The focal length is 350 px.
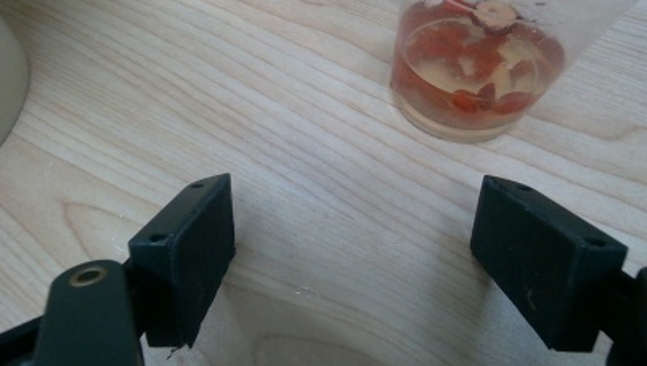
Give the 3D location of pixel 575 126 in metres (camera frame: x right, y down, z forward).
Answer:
(0.091, -0.021, 0.126)

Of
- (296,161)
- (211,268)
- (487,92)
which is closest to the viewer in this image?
(211,268)

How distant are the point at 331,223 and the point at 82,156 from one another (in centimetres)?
9.2

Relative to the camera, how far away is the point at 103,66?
14.3 centimetres

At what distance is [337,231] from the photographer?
11.0 cm

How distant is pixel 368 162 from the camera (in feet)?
0.397

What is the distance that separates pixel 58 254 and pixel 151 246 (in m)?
0.072

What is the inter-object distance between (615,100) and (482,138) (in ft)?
0.192

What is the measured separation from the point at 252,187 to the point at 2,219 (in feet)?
0.271

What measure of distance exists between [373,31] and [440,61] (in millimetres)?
63

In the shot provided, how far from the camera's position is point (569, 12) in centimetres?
7.5

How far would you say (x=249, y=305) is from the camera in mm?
101

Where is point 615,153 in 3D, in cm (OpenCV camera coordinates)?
(10.1, -1.0, 12.1)

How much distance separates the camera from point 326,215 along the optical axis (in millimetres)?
113

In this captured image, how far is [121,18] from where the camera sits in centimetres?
15.6

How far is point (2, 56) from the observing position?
0.414ft

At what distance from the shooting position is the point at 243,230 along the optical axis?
11.1cm

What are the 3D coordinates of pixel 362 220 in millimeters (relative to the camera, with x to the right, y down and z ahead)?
(12, 12, 112)

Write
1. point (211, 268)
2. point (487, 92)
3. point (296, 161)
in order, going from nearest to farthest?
1. point (211, 268)
2. point (487, 92)
3. point (296, 161)

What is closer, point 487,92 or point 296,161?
point 487,92

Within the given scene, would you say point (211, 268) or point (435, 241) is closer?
point (211, 268)

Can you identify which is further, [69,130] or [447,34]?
[69,130]

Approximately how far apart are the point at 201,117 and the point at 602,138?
0.145 m
